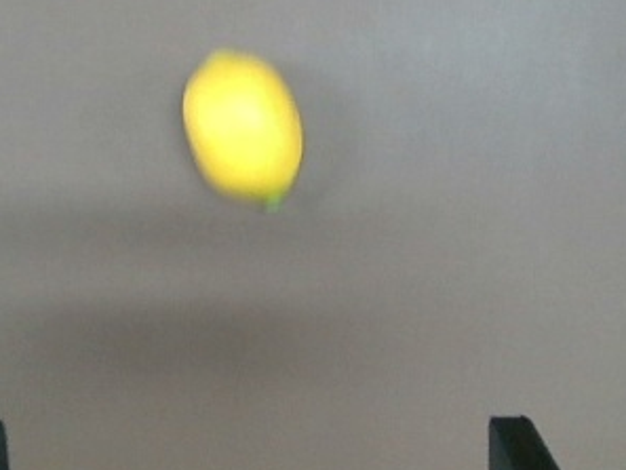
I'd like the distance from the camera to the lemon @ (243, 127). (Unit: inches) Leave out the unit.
16.7

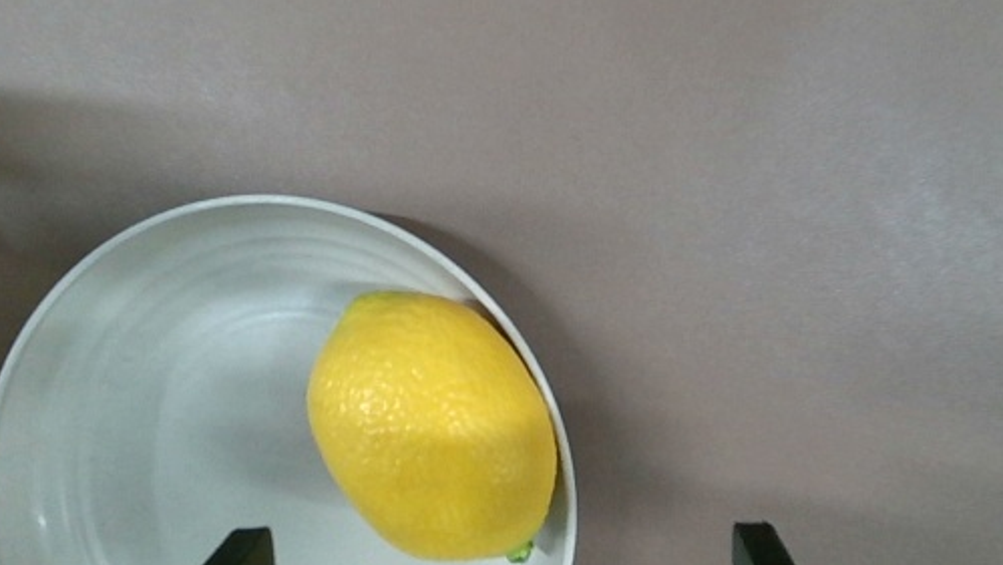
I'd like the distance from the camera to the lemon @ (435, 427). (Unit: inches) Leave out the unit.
8.2

